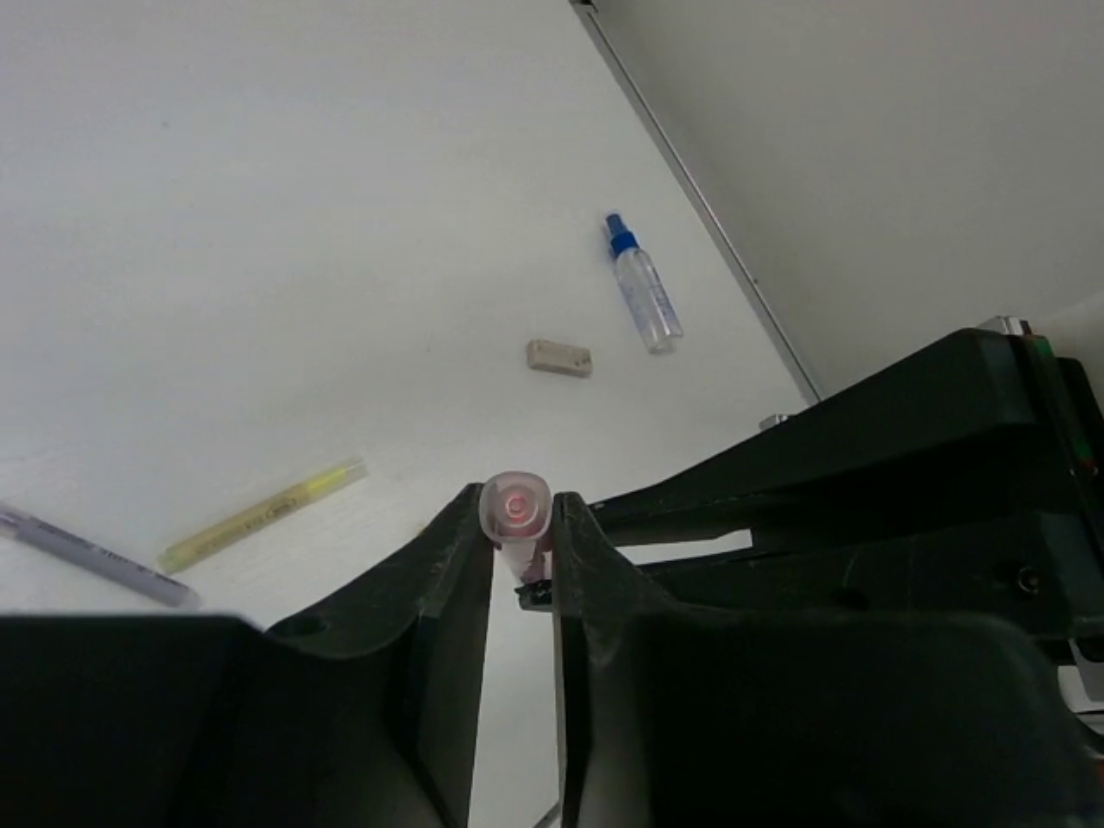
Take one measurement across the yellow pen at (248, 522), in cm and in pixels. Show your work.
Actual size ≈ 11.8 cm
Edge pixels: (161, 566), (363, 466)
Size in the image = √((363 − 161)² + (566 − 466)²) = 225 px
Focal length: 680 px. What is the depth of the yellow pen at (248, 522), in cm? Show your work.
Distance from the camera = focal length × actual size / size in the image = 680 × 11.8 / 225 = 35.7 cm
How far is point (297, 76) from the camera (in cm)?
48.2
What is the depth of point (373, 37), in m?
0.54
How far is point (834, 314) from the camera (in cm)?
77.5
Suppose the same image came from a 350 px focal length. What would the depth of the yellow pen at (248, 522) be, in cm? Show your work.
Distance from the camera = focal length × actual size / size in the image = 350 × 11.8 / 225 = 18.4 cm
